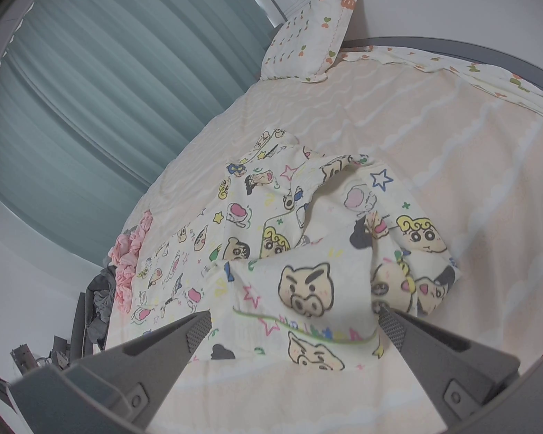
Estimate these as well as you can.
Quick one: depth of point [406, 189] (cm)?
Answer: 15.2 cm.
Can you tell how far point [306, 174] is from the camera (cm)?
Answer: 21.7 cm.
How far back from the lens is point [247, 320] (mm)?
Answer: 168 mm.
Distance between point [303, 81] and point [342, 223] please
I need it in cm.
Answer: 58.3 cm.
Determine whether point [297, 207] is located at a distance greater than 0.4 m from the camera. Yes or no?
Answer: No.
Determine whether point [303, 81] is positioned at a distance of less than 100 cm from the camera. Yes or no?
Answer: Yes.
